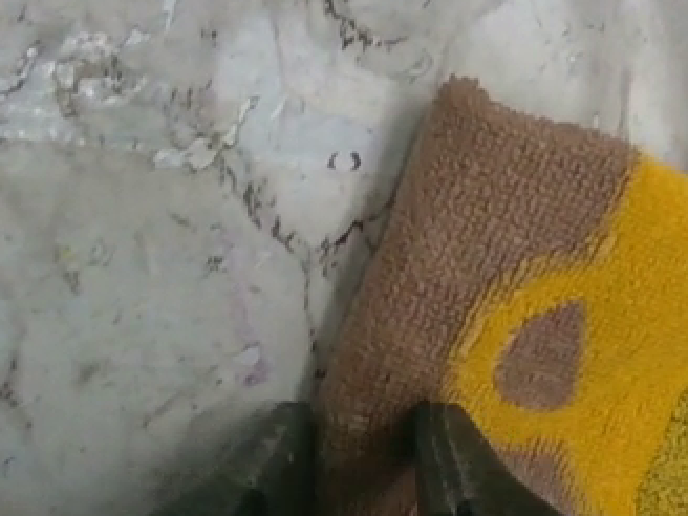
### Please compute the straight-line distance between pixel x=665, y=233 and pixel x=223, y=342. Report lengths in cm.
~7.5 centimetres

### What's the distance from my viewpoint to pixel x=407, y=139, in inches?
It's about 6.2 inches away.

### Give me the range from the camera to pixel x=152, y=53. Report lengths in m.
Roughly 0.138 metres from the viewpoint.

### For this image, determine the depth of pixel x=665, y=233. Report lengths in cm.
I'd say 14.9 centimetres.

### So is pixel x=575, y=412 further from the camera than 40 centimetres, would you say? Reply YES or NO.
NO

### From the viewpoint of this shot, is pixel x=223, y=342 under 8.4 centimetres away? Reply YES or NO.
NO

